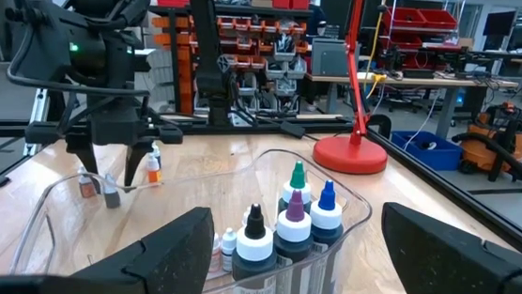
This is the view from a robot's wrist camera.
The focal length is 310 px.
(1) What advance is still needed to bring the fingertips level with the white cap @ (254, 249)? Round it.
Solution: 3 in
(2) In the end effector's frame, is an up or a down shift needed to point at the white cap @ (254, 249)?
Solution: down
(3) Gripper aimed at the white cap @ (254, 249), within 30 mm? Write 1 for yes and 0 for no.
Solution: 0
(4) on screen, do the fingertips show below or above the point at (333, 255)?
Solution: above
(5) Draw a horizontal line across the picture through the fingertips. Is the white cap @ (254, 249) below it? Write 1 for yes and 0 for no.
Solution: 1
